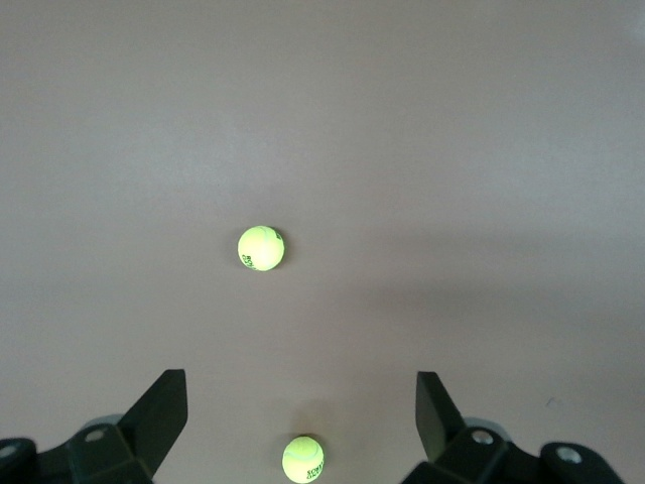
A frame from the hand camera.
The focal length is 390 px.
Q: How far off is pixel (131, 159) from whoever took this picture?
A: Roughly 24.0 inches
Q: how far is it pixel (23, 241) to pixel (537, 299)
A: Roughly 33.1 inches
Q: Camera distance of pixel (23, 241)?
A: Roughly 24.7 inches
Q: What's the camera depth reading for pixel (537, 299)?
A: Roughly 24.9 inches
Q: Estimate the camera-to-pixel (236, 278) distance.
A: Roughly 24.9 inches
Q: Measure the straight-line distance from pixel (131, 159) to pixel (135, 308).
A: Roughly 9.4 inches
